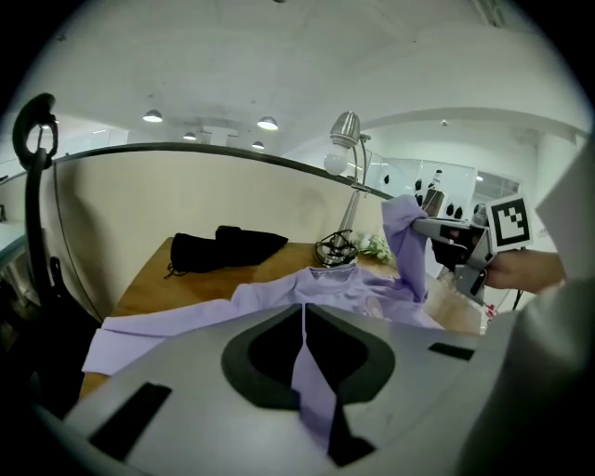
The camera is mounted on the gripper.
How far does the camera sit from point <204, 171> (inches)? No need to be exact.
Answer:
13 inches.
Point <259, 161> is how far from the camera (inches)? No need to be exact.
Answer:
15 inches.
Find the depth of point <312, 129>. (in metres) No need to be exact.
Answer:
3.01 metres.
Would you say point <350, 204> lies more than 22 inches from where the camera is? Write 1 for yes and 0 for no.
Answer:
0
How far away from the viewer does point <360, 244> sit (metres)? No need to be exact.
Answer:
0.55 metres.
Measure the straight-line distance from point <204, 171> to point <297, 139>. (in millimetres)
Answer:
4328 millimetres.
